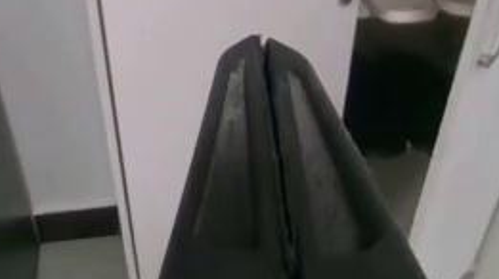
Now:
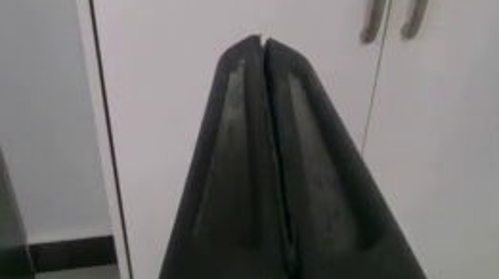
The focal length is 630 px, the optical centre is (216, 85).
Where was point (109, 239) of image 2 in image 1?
[114, 210]
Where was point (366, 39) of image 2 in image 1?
[343, 0]
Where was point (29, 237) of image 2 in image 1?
[35, 208]
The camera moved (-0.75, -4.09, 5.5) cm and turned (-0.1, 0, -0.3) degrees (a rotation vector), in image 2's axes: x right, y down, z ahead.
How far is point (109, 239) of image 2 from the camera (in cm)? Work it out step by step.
In image 1: (114, 210)
Lens distortion: small
With the camera's turn undone = (114, 210) rotated by (0.1, 0, 0.3) degrees = (113, 208)
Disparity in y = 208 − 239 = -31 px
Pixels from centre = 208 − 85 = 123 px
Depth = (focal length × move down − pixels from centre × move ahead) / disparity = (630 × (-4.09) − 123 × 5.5) / (-31) = (-2576.7 − 676.5) / (-31) = -3253.2 / (-31) = 104.9 cm
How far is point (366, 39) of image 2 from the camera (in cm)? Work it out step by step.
In image 1: (343, 0)
Lens distortion: small
With the camera's turn undone = (343, 0) rotated by (0.1, 0, 0.3) degrees = (343, 0)
Disparity in y = 0 − 39 = -39 px
Pixels from centre = 0 − 85 = -85 px
Depth = (focal length × move down − pixels from centre × move ahead) / disparity = (630 × (-4.09) − (-85) × 5.5) / (-39) = (-2576.7 − (-467.5)) / (-39) = -2109.2 / (-39) = 54.1 cm
